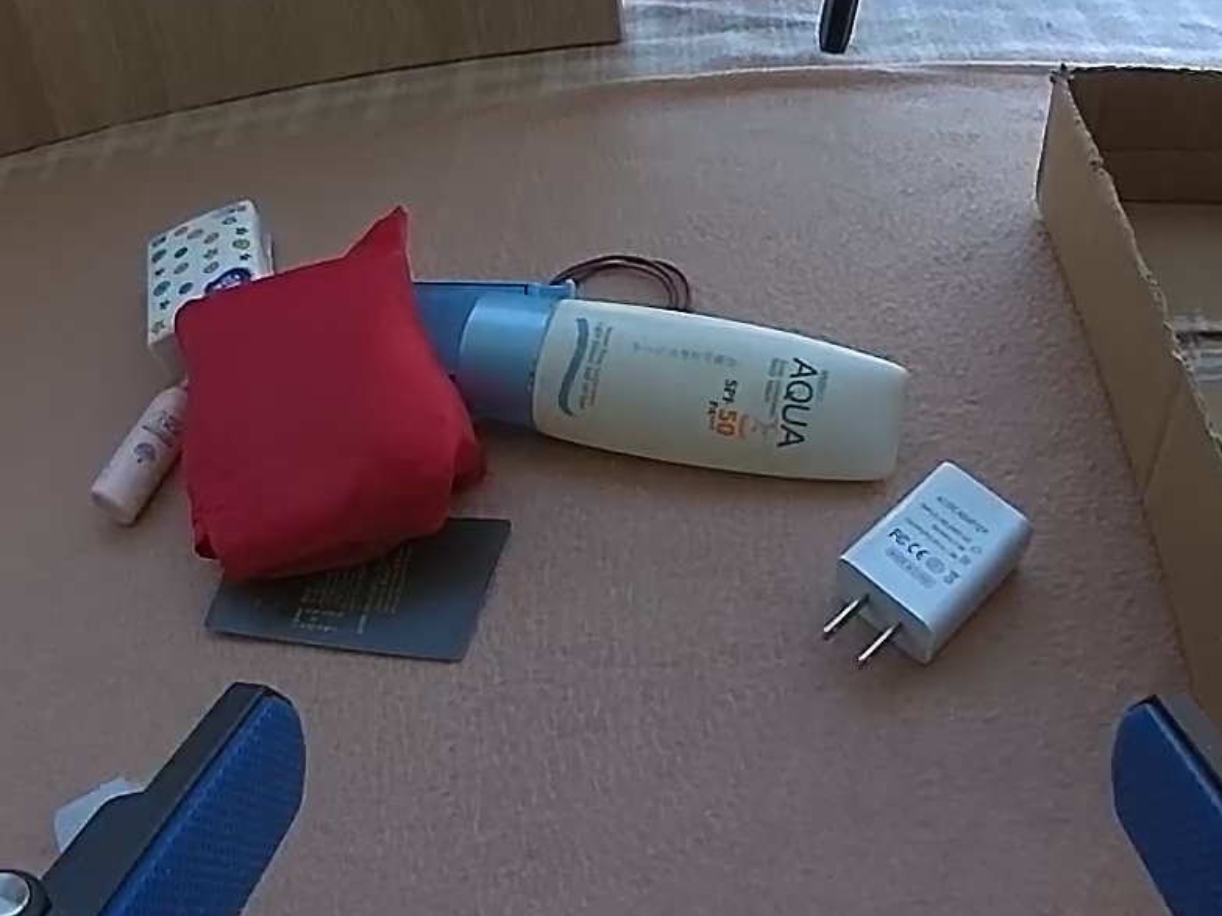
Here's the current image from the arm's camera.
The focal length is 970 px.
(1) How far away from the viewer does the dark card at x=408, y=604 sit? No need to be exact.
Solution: 0.29 meters
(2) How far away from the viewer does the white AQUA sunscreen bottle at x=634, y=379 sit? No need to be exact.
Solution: 0.30 meters
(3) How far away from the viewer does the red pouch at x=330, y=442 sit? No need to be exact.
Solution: 0.28 meters
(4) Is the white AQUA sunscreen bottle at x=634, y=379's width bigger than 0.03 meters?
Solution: yes
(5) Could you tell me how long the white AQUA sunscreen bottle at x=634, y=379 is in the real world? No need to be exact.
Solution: 0.15 meters
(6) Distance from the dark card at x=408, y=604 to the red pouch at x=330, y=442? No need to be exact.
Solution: 0.06 meters
